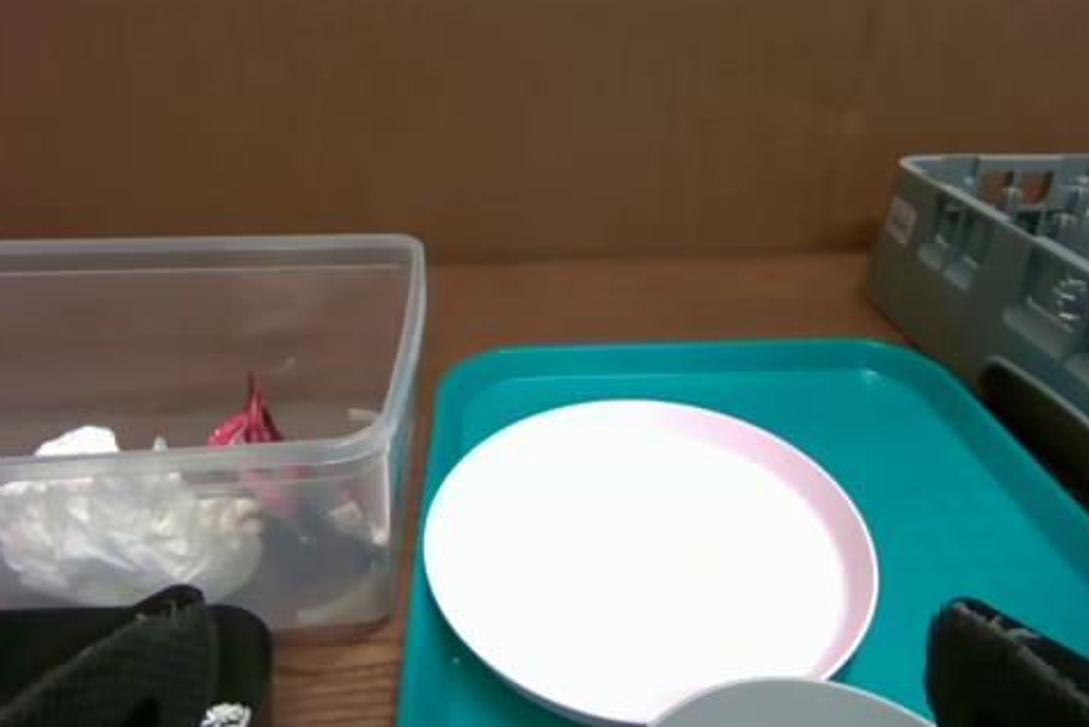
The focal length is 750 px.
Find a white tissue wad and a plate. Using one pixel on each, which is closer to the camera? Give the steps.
White tissue wad: at (106, 537), depth ~ 24.4 cm
Plate: at (652, 565), depth ~ 31.7 cm
Compare the depths: 24.4 < 31.7
Closer to the camera: white tissue wad
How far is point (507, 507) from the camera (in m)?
0.334
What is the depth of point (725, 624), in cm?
29.1
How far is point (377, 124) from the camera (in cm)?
54.4
